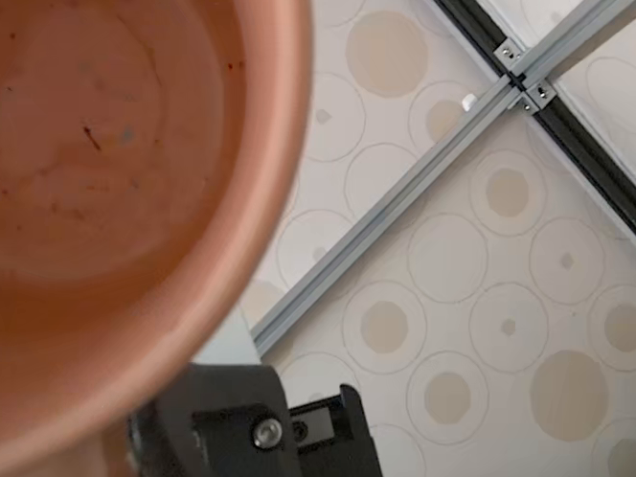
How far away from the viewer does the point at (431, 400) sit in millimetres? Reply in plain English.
769 millimetres.

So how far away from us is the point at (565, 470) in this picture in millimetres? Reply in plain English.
About 774 millimetres from the camera.

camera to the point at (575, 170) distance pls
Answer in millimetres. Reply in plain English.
I'd say 801 millimetres.

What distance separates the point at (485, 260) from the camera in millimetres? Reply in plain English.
It's 786 millimetres away.

